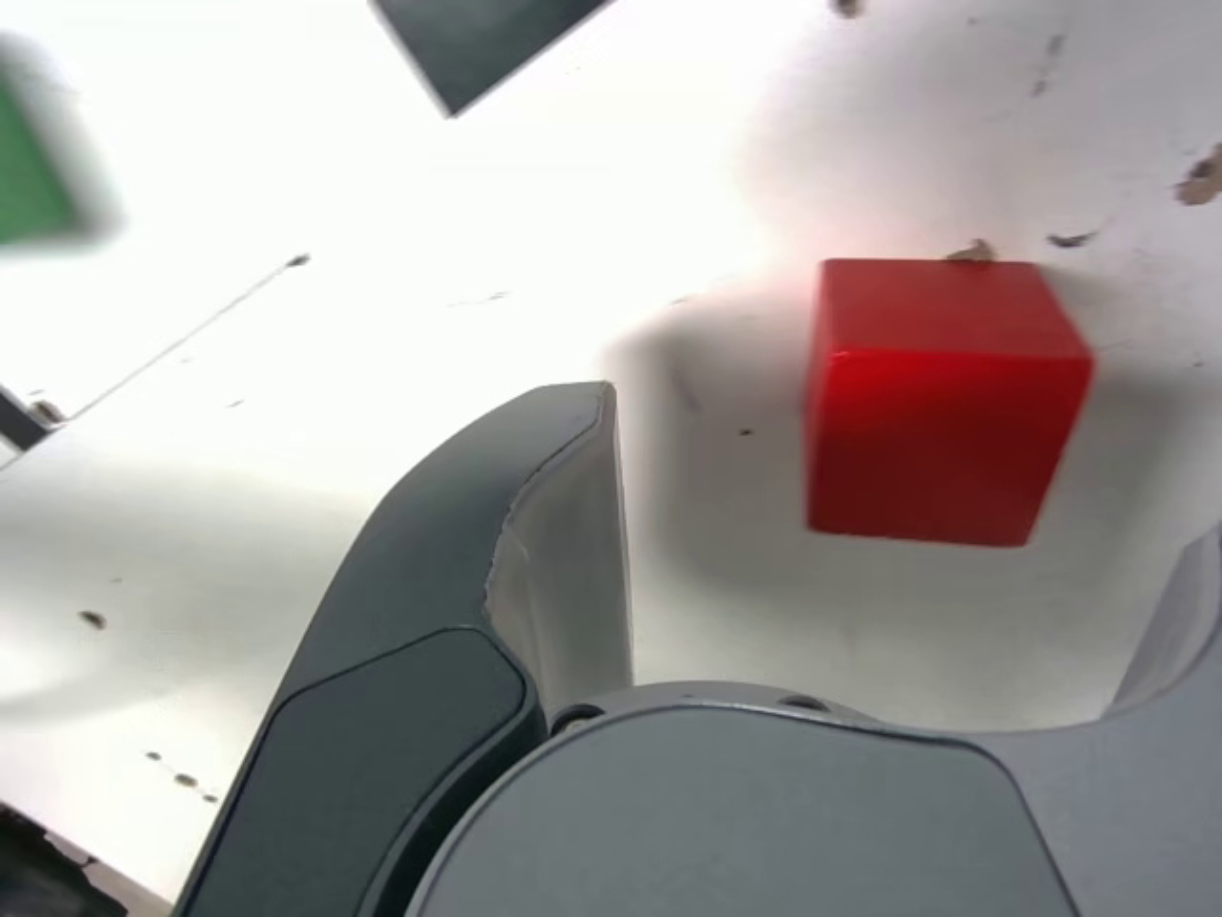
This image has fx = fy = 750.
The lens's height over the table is 5.9 in.
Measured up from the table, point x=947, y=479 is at 1.6 in.
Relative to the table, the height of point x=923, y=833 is 4.8 in.
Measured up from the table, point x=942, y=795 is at 4.7 in.
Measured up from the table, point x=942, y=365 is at 1.6 in.
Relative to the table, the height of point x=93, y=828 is 0.0 in.
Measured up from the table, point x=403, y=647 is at 4.2 in.
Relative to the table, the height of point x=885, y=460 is 1.6 in.
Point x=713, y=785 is 4.7 in above the table.
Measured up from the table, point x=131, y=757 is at 0.0 in.
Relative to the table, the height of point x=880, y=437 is 1.6 in.
